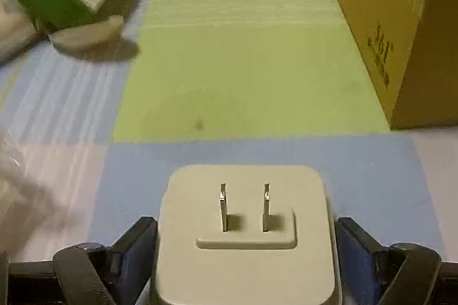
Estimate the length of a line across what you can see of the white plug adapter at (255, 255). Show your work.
Physical size ~ 5.0 cm
Opposite edges: (156, 255), (336, 255)
Apparent size = 336 - 156 = 180 px
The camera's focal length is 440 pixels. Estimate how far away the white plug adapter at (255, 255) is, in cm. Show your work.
Distance = focal length * physical size / apparent size = 440 * 5.0 / 180 = 12.2 cm
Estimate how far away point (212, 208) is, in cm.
12.8
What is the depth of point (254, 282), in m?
0.111
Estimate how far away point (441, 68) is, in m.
0.184
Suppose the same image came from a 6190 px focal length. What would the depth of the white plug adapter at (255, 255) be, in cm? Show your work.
Distance = focal length * physical size / apparent size = 6190 * 5.0 / 180 = 171.9 cm
